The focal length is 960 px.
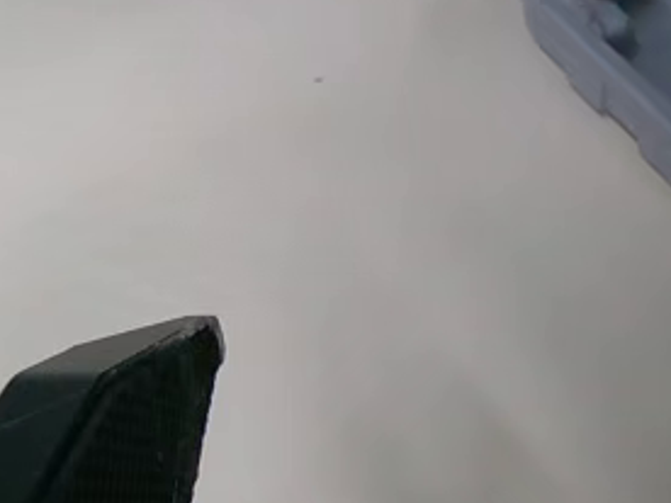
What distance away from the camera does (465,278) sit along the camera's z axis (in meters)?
0.20

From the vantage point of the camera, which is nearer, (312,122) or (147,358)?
(147,358)

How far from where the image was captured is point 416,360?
0.20m

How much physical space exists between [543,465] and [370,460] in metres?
0.03

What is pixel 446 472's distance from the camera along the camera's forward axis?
7.21 inches

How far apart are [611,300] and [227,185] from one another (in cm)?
8.9

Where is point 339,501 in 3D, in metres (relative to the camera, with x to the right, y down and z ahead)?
(0.001, 0.048, 0.183)

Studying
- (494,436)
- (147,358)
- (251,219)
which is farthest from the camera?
(251,219)

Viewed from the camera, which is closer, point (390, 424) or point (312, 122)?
point (390, 424)

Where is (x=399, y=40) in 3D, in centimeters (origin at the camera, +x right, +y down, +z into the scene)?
(1.7, -5.2, 23.8)

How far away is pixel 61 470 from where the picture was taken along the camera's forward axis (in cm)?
6.8

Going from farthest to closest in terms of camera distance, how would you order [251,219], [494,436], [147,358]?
[251,219]
[494,436]
[147,358]

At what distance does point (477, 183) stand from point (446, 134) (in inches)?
0.60

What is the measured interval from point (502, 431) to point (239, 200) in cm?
7.9

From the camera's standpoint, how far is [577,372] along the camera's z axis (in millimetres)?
189

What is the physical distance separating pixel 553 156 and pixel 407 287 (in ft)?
0.15

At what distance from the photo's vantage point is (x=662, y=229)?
202mm

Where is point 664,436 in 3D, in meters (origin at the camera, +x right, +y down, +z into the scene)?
(0.065, 0.036, 0.180)

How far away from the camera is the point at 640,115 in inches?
7.95

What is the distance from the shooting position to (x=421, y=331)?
19.8cm

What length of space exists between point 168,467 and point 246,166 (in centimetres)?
14.3

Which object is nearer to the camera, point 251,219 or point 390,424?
point 390,424

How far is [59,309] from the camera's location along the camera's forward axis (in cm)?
21.2
